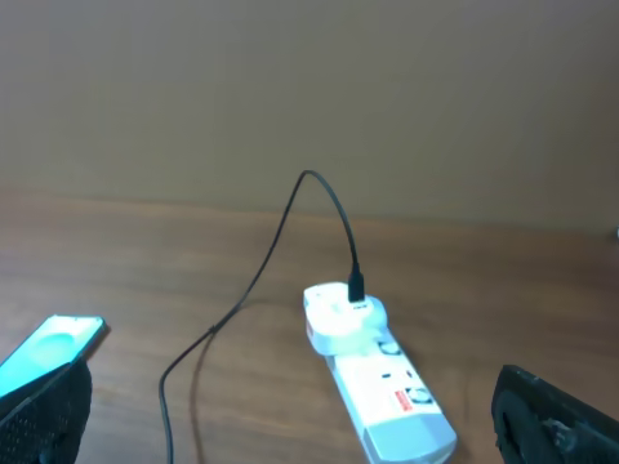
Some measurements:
Prompt: By how much, and which way, is the phone at [66, 339] off to the side of the gripper?
Options: 227 mm to the left | 227 mm to the right
Response: 227 mm to the left

Prompt: Looking at this photo, what's the depth of the phone at [66, 339]?
Options: 414 mm | 590 mm | 840 mm | 291 mm
Response: 414 mm

